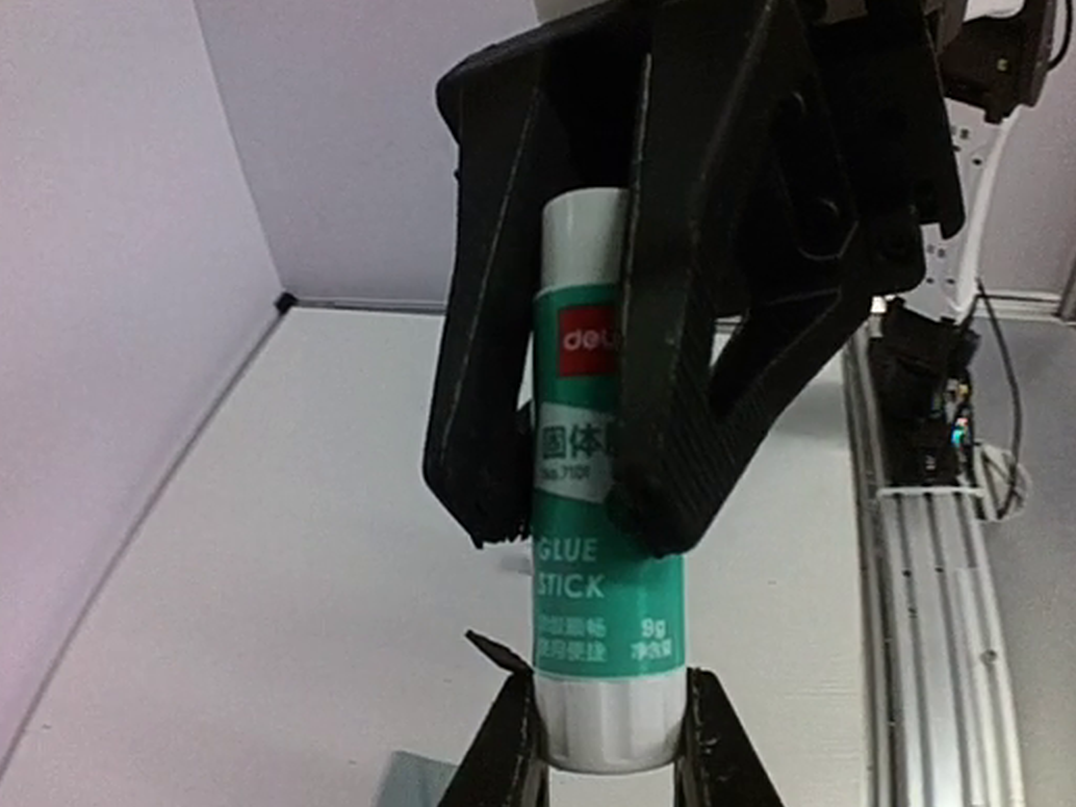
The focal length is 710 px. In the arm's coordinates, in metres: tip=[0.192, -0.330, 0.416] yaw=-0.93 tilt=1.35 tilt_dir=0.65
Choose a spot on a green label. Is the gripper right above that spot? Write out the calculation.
Green label: pixel (608, 602)
Going straight down, the gripper lands at: (613, 705)
Error right in the image ~ 0.001 m
Error up in the image ~ 0.001 m
Image right, in the arm's axes = (cos(yaw), sin(yaw)) = (cos(-0.93), sin(-0.93)) = (0.598, -0.802)
Image up, in the arm's axes = (-sin(yaw), cos(yaw)) = (0.802, 0.598)
Move = error right * image right + error up * image up = 0.001 * (0.598, -0.802) + 0.001 * (0.802, 0.598) = (0.001, 0.000) m
Goal = tip + move = (0.192, -0.330) + (0.001, 0.000) = (0.193, -0.330) m
Distance to move = sqrt(0.001**2 + 0.000**2) = 0.001 m
Lined up (within 0.02 m)? 0.001 < 0.02, so yes
